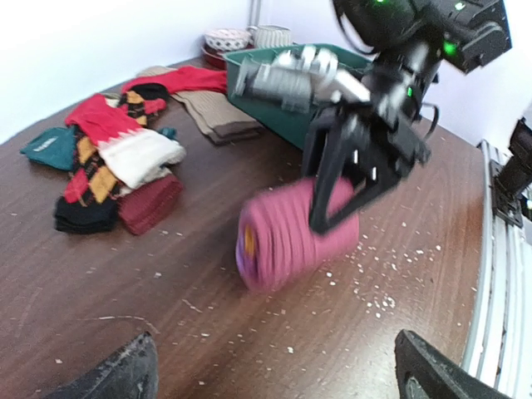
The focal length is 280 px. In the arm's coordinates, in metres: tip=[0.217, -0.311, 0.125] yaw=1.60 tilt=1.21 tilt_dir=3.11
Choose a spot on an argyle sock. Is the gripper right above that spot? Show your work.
Argyle sock: pixel (86, 209)
Going straight down, the gripper lands at: (254, 389)
Offset right in the image ≈ -0.188 m
Offset up in the image ≈ 0.144 m
Image right, in the arm's axes = (cos(yaw), sin(yaw)) = (cos(1.60), sin(1.60)) = (-0.029, 1.000)
Image up, in the arm's axes = (-sin(yaw), cos(yaw)) = (-1.000, -0.029)
Move = offset right · image right + offset up · image up = -0.188 · (-0.029, 1.000) + 0.144 · (-1.000, -0.029) = (-0.139, -0.192) m
New position = tip + move = (0.217, -0.311) + (-0.139, -0.192) = (0.078, -0.503) m
Distance to move = √((-0.139)² + (-0.192)²) = 0.237 m
Lined up (within 0.02 m)? 0.237 ≥ 0.02, so no
